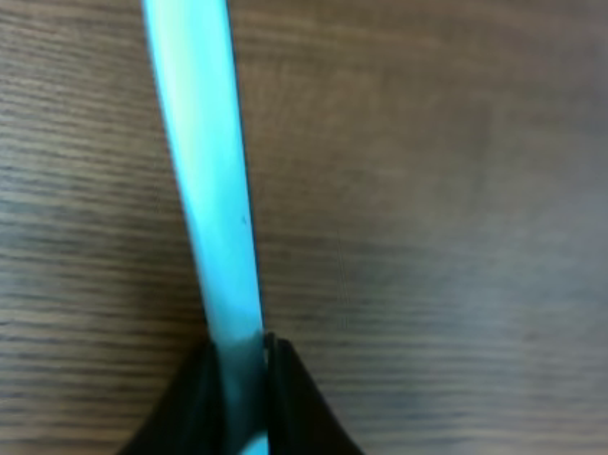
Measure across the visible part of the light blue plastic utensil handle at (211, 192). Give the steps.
True size ~ 1.4 cm
Edge pixels: (182, 197), (246, 188)
Size in pixels = sqrt((246 - 182)**2 + (197 - 188)**2) = 65 px
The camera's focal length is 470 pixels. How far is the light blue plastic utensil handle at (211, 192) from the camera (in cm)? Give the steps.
Depth = focal length * true size / size in pixels = 470 * 1.4 / 65 = 10.1 cm
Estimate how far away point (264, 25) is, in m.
0.12
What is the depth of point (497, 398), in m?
0.12
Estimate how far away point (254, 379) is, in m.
0.10
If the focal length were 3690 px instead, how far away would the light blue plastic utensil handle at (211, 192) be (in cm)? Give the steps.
Depth = focal length * true size / size in pixels = 3690 * 1.4 / 65 = 79.5 cm
